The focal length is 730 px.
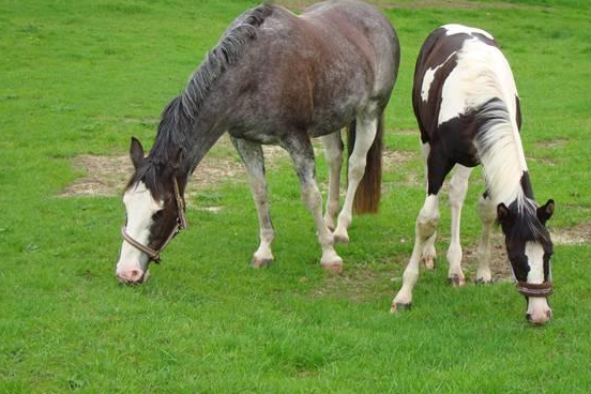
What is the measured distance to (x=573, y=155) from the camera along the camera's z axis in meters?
10.4

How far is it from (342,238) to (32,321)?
3326 millimetres

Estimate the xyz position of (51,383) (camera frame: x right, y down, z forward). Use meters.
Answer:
(-1.41, 1.08, 4.31)

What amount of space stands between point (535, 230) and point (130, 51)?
14.0m

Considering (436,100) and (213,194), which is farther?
(213,194)

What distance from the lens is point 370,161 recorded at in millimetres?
7846

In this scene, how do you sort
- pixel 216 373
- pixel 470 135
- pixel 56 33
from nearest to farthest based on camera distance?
1. pixel 216 373
2. pixel 470 135
3. pixel 56 33

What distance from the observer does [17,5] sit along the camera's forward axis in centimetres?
1944

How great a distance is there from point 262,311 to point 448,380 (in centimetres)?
170

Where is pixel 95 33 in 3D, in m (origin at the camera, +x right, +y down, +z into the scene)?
(-4.91, -4.02, 18.13)

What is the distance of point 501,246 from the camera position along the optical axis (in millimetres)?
7309

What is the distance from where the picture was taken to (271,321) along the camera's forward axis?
5.27 metres

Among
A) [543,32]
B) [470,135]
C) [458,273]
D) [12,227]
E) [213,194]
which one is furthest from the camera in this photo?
[543,32]

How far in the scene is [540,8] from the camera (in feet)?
88.0

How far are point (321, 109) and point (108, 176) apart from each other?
401 centimetres

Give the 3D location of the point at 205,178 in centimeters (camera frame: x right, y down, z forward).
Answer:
(-119, -25, 971)

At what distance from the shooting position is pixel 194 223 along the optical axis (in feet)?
26.1

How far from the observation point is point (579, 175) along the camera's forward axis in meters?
9.44

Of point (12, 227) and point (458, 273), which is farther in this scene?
point (12, 227)

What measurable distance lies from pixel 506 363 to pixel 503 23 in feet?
65.9

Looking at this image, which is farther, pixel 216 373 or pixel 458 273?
pixel 458 273

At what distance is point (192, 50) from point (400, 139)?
738 cm

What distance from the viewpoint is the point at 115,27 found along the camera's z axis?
19.0 metres
